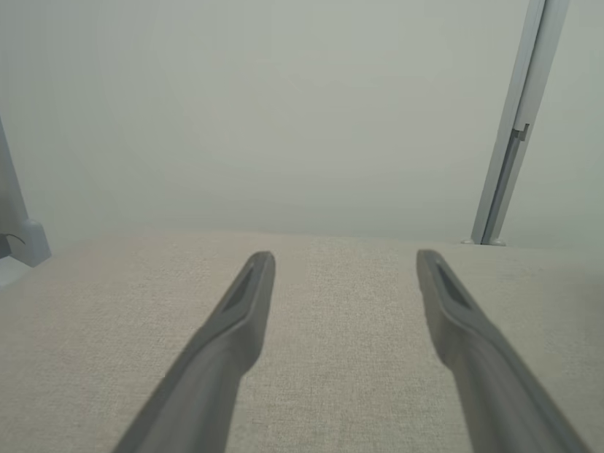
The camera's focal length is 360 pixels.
Query: which is deeper the spot at pixel (513, 286) or the spot at pixel (422, 141)
Result: The spot at pixel (422, 141) is further away.
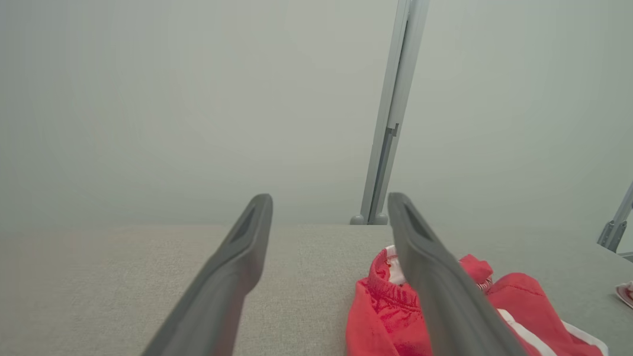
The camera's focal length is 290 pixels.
Query: which is deeper the spot at pixel (462, 243) or the spot at pixel (143, 263)
Result: The spot at pixel (462, 243) is further away.
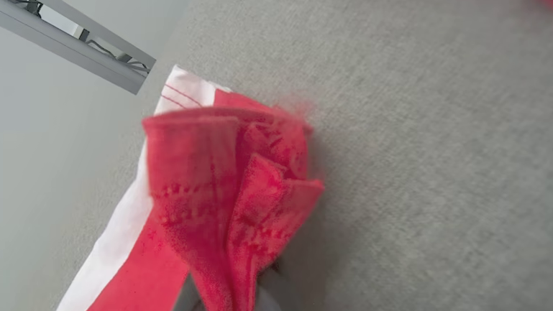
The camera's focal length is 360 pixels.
Query: which is deeper the spot at pixel (433, 121) or the spot at pixel (52, 7)
Result: The spot at pixel (52, 7) is further away.
